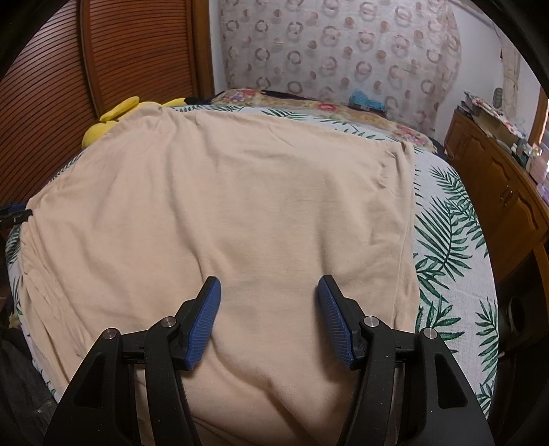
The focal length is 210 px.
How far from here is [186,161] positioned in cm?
21.3

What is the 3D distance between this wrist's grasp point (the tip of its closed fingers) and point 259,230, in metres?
0.040

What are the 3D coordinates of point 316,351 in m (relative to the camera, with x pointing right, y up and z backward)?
(0.025, -0.065, -0.095)

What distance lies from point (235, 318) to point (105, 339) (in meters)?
0.070

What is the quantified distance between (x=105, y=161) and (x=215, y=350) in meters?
0.291

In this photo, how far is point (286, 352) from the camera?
0.095 meters

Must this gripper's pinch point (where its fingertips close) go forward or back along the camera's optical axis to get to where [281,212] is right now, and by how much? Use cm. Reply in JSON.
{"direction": "forward", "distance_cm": 3.1}

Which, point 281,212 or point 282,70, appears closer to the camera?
point 281,212

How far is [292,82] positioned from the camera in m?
1.671

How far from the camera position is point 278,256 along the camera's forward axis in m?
0.134

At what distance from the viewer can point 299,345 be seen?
98 millimetres

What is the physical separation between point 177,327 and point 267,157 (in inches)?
7.18

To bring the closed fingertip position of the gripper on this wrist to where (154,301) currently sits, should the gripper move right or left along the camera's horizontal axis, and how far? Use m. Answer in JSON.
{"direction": "left", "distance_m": 0.070}

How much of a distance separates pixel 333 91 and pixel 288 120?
5.960ft

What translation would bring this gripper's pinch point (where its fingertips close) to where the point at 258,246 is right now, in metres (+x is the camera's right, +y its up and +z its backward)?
(-0.008, 0.024, -0.010)

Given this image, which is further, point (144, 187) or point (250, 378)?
point (144, 187)

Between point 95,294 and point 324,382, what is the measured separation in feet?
0.499

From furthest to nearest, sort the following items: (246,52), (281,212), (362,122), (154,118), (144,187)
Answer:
(246,52) → (362,122) → (154,118) → (144,187) → (281,212)

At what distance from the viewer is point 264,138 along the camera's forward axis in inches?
9.51

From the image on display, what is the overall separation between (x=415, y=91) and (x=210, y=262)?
210.5 cm

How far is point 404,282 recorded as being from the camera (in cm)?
10.8

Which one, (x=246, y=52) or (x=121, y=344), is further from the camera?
(x=246, y=52)

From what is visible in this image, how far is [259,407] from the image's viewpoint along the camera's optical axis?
7.6 cm

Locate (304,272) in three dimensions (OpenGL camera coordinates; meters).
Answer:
(0.022, -0.028, -0.126)

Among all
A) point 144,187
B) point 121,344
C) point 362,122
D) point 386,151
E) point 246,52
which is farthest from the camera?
point 246,52

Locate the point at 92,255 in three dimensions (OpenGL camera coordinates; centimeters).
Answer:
(-14.2, -2.2, -12.6)

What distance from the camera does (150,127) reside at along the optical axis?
0.294 metres
